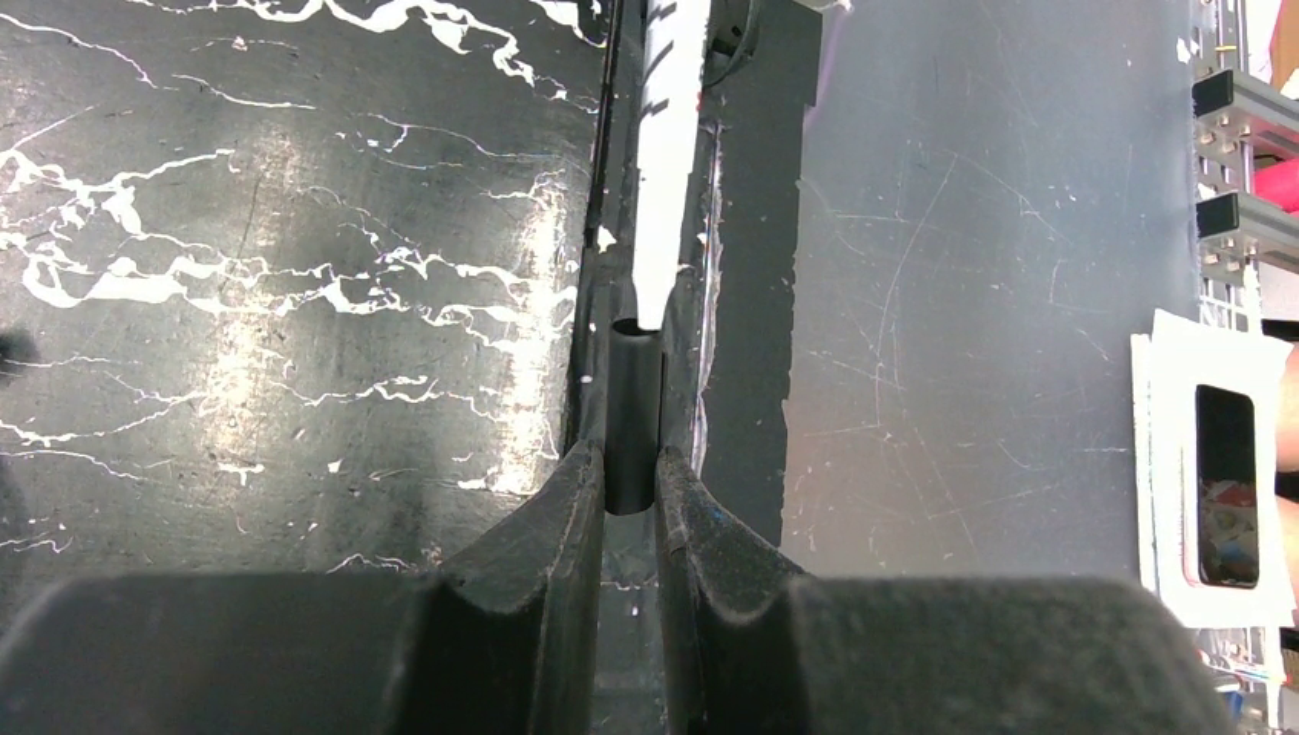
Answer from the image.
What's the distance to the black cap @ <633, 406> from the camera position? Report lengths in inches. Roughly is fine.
The camera is 5 inches from the black cap @ <633, 406>.

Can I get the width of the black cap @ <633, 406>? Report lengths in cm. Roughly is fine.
Something like 1 centimetre.

